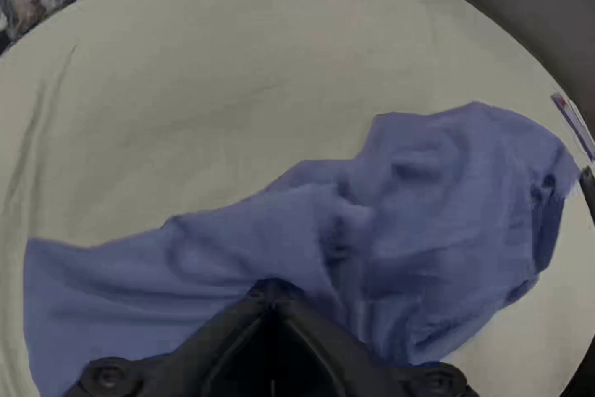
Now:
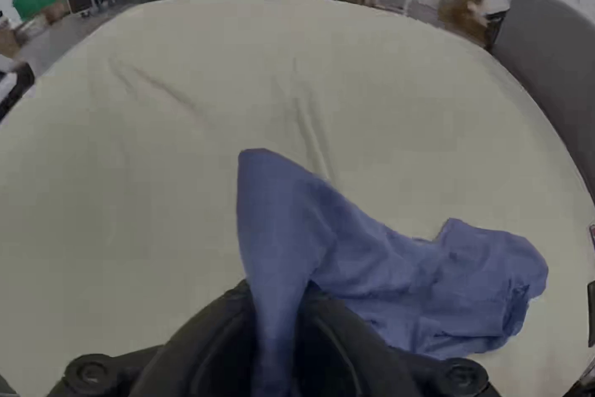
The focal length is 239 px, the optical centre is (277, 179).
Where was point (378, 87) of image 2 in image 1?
[149, 24]
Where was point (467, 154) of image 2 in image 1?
[271, 43]
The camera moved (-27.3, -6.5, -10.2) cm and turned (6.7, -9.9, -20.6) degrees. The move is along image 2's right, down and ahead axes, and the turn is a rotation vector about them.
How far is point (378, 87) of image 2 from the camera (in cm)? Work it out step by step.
Match in image 1: (149, 24)
Lens distortion: too large to triangulate
Depth by eye ≈ 45.6 cm
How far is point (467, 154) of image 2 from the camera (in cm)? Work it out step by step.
Match in image 1: (271, 43)
Lens distortion: too large to triangulate
Depth by eye ≈ 36.0 cm
